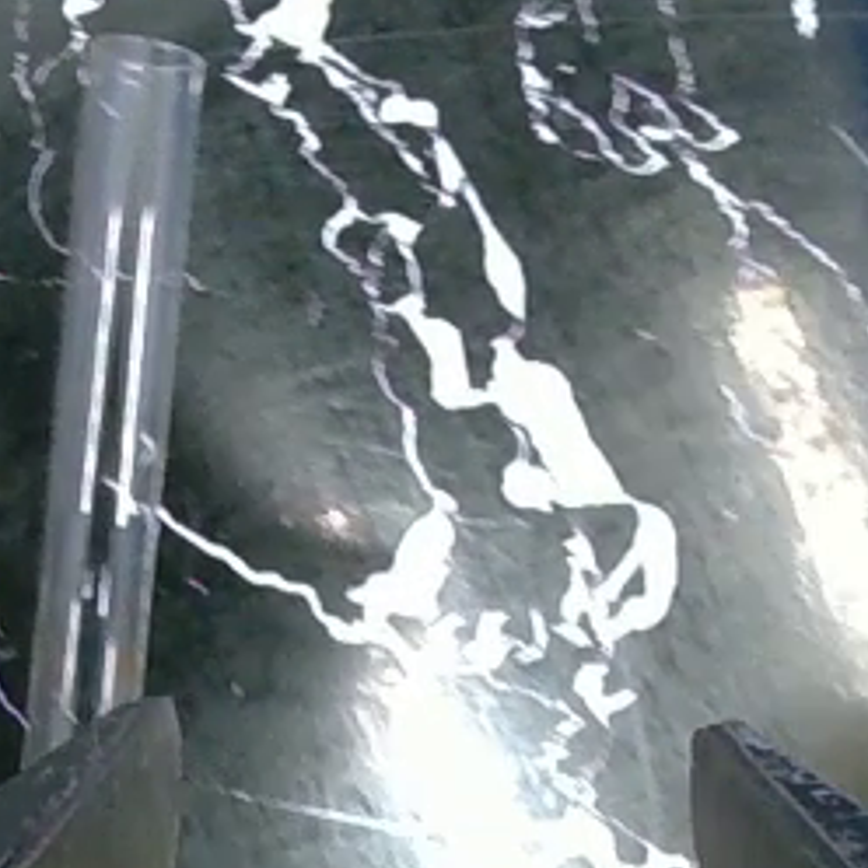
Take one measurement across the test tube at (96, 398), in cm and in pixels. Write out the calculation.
True span ≈ 1.6 cm
Opposite edges: (57, 395), (169, 405)
Apparent span = sqrt((169 - 57)^2 + (405 - 395)^2) = 112 px
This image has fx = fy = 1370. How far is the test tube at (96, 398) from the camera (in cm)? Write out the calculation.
Depth = focal length * true span / apparent span = 1370 * 1.6 / 112 = 19.6 cm
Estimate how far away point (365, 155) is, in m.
0.201
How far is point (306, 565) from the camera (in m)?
0.207
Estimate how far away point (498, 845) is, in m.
0.222
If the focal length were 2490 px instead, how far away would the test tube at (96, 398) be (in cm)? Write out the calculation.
Depth = focal length * true span / apparent span = 2490 * 1.6 / 112 = 35.6 cm
